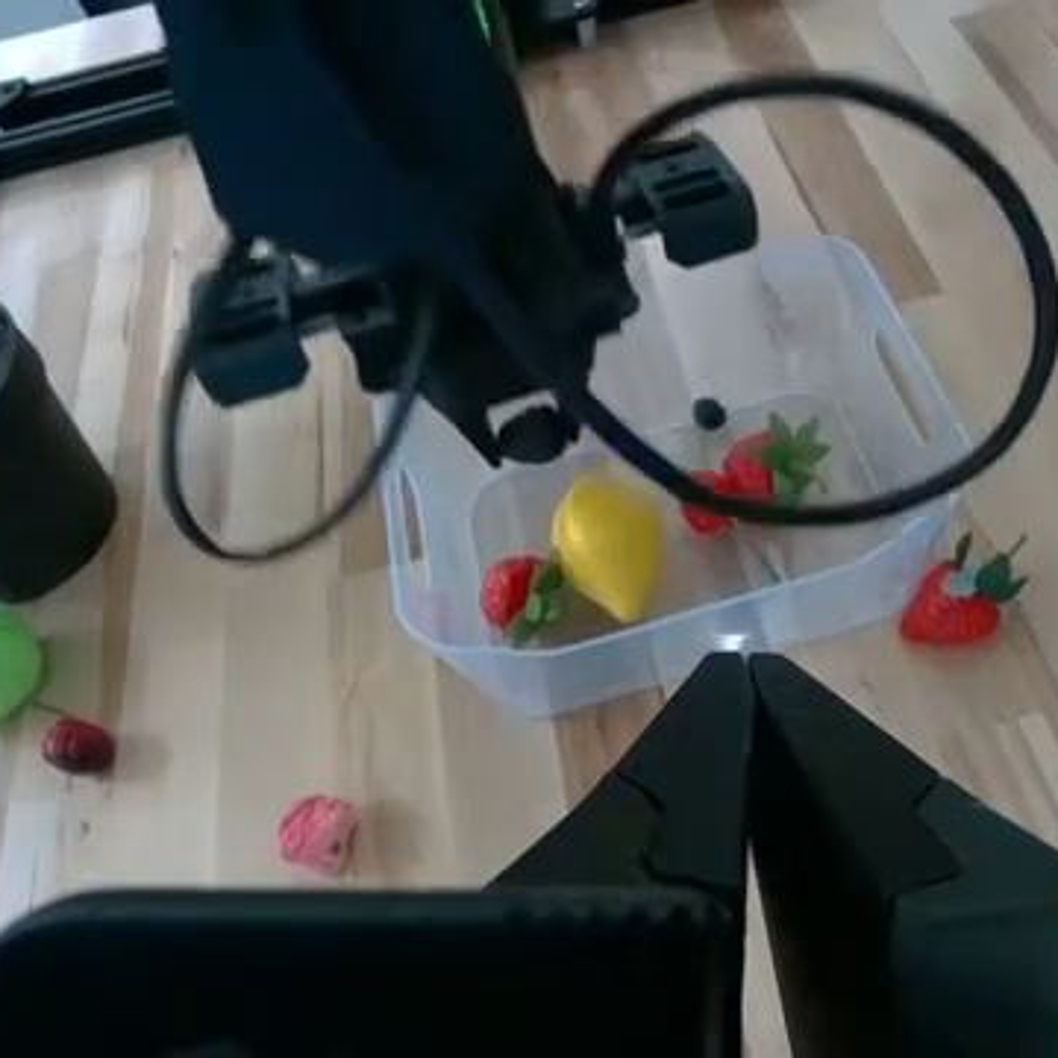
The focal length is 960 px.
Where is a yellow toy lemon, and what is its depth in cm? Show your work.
Location: (603, 527)
Edge pixels: (552, 518), (657, 570)
Span in pixels = √((657 - 552)² + (570 - 518)²) = 117 px
Actual span ≈ 4.5 cm
Depth = focal length · actual span / span in pixels = 960 · 4.5 / 117 = 36.9 cm
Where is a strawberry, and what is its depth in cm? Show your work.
Location: (950, 615)
Edge pixels: (932, 568), (997, 609)
Span in pixels = √((997 - 932)² + (609 - 568)²) = 77 px
Actual span ≈ 2.8 cm
Depth = focal length · actual span / span in pixels = 960 · 2.8 / 77 = 34.9 cm
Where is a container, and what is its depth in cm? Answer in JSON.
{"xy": [768, 333], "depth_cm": 44.4}
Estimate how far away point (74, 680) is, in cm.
39.0
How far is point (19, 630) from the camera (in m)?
0.385
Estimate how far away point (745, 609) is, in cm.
33.5
